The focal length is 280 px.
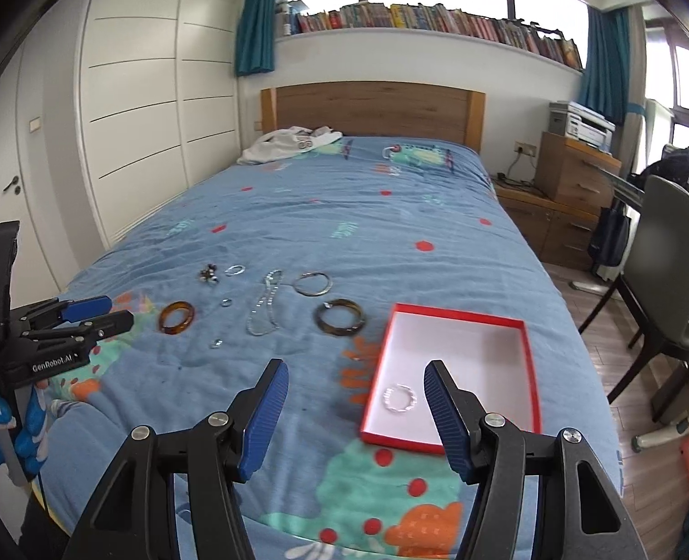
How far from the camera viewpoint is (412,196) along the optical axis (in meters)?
0.922

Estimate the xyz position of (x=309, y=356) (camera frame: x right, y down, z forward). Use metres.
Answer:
(-0.048, 0.104, 0.371)

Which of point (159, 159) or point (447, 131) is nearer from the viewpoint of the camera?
point (159, 159)

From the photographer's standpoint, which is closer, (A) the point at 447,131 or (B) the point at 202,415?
(B) the point at 202,415

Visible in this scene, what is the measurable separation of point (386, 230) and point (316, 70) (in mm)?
1657

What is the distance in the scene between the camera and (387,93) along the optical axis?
1541 mm

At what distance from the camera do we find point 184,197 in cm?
106.7

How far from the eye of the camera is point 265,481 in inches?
9.42

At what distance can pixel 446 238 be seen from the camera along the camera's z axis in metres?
0.668

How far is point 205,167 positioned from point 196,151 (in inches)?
5.89

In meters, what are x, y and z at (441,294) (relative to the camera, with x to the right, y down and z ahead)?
(0.174, 0.025, 0.480)

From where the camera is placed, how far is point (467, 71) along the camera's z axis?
1.329 m

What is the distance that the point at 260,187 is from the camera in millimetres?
1046

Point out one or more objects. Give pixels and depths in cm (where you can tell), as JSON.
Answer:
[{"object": "chain necklace", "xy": [265, 310]}, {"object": "dark bangle", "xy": [341, 322]}, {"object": "chair", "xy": [668, 273]}, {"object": "amber bangle", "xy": [177, 318]}, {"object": "red box", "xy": [458, 316], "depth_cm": 38.9}, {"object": "twisted silver ring", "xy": [399, 398]}]

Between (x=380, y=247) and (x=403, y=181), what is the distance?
0.585m

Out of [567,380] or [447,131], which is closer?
[567,380]

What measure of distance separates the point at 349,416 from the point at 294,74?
7.098ft

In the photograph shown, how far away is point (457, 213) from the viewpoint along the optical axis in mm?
822
